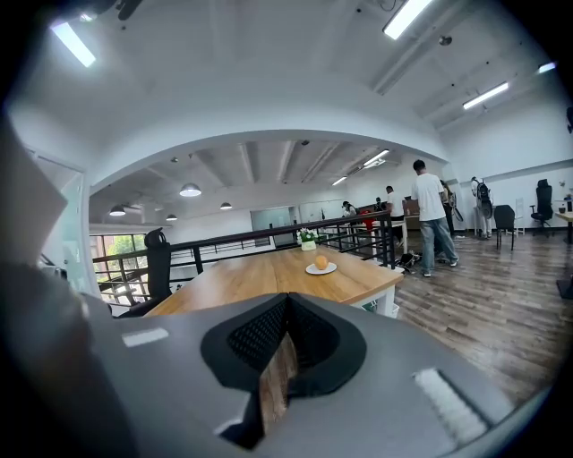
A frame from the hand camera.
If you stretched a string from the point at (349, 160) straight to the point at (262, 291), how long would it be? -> 20.3 ft
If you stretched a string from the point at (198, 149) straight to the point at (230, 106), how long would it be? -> 2.3 ft
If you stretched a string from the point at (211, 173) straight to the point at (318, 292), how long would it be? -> 19.5 ft
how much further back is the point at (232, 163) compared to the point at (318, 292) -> 14.0 ft
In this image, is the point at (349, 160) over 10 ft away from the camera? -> yep
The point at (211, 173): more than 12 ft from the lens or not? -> yep
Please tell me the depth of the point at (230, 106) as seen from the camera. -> 4.3 ft
